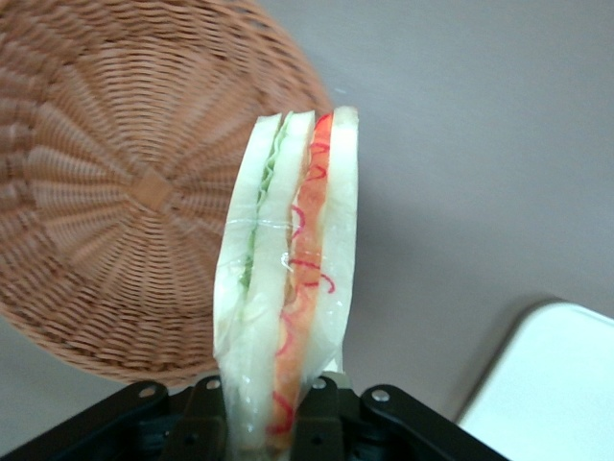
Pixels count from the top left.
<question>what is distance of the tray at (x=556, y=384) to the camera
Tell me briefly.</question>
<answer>31.8 centimeters, roughly.</answer>
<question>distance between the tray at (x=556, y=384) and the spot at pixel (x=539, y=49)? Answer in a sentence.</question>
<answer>My estimate is 27.0 centimeters.</answer>
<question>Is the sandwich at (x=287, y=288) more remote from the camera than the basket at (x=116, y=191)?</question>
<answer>Nope</answer>
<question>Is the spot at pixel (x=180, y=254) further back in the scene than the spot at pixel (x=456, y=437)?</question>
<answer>Yep</answer>
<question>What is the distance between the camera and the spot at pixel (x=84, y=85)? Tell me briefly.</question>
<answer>27.5 centimeters.</answer>
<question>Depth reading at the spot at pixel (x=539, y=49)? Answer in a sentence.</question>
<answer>It's roughly 25.9 centimeters from the lens.</answer>
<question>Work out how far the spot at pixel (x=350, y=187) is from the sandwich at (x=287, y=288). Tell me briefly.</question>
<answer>Roughly 4.8 centimeters in a straight line.</answer>
